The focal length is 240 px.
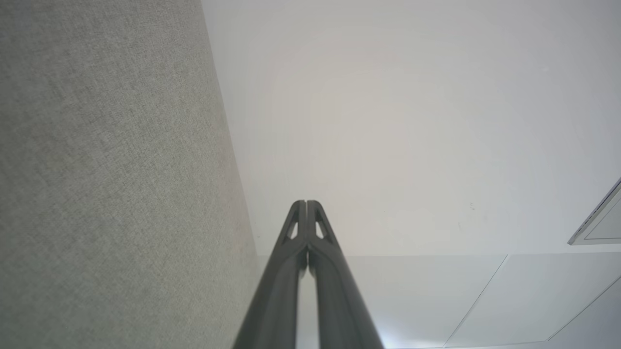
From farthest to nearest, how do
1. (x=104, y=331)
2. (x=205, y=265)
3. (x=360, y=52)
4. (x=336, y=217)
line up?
(x=336, y=217) > (x=360, y=52) > (x=205, y=265) > (x=104, y=331)

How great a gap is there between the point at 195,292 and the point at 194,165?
0.141 metres

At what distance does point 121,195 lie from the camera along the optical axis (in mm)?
163

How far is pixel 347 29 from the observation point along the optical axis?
0.458 metres

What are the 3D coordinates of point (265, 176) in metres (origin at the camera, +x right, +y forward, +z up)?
(-0.117, 0.658, -0.019)

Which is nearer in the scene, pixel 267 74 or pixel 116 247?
pixel 116 247

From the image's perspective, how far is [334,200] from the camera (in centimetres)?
66.8

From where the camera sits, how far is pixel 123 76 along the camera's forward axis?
16.5 cm

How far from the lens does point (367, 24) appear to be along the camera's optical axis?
44.9 centimetres

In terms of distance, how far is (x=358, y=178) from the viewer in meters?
0.624

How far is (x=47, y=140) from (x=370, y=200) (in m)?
0.626

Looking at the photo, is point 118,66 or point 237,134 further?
point 237,134

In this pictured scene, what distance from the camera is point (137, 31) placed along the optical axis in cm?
17.8

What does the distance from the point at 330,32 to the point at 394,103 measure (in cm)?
20.0

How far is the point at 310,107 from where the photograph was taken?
0.550 m

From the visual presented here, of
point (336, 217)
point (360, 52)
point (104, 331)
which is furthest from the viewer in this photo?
point (336, 217)

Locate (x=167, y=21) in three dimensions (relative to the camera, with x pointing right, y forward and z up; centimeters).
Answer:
(-13.2, 21.8, 14.0)

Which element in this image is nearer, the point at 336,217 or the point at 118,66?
the point at 118,66

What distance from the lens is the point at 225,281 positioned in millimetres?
358

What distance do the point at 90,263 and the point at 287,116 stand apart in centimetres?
47.0

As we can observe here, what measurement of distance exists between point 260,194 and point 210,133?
0.400 meters

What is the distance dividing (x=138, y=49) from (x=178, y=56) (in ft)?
0.201

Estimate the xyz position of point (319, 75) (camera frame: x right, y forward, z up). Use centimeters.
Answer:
(2.4, 51.2, 20.2)
